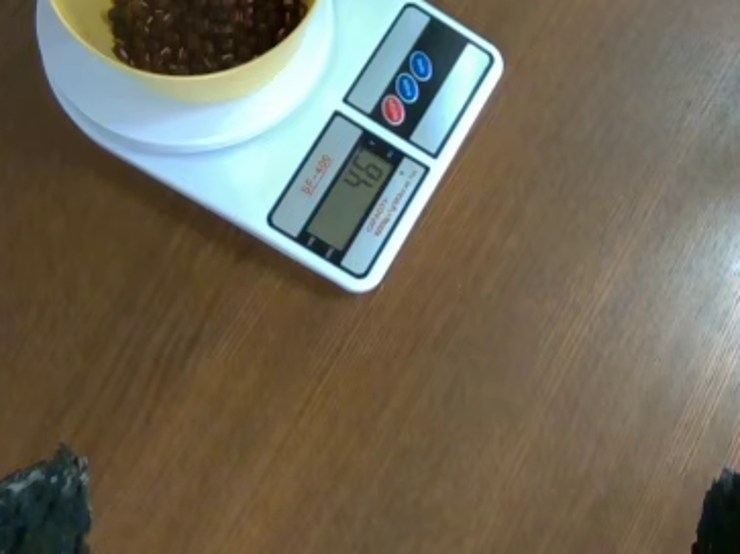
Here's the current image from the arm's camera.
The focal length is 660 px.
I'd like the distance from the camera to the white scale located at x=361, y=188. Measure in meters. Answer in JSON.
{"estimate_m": 0.329}
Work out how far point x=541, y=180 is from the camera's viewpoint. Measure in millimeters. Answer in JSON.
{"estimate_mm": 352}
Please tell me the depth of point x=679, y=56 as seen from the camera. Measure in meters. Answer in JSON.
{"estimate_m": 0.369}
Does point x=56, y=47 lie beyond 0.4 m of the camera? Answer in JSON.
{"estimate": false}
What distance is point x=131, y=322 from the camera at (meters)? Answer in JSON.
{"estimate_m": 0.333}
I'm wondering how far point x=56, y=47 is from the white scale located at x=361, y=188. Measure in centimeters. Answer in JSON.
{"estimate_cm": 16.0}
